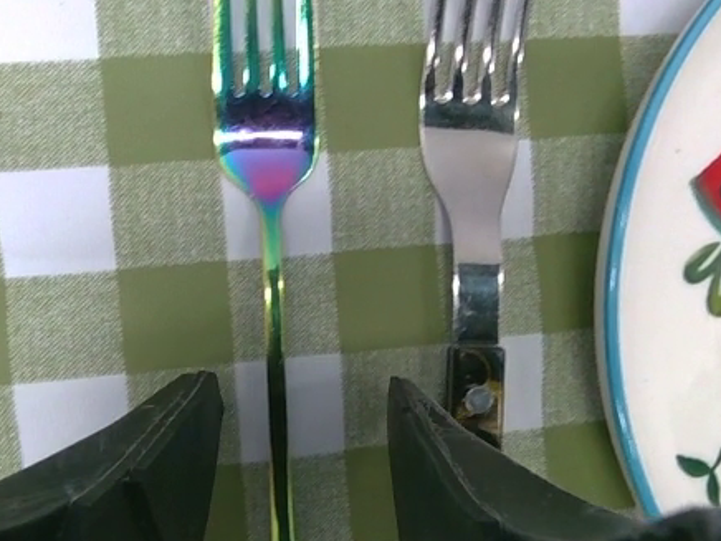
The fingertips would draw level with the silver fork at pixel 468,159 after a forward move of 0.045m.
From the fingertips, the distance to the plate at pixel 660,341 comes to 0.087m.
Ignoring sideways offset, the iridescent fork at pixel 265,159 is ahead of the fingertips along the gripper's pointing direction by 0.039m.
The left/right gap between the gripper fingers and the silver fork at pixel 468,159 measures 0.040m right.
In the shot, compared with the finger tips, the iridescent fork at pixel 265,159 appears higher.
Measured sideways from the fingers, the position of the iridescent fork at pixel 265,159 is 0.008m left.
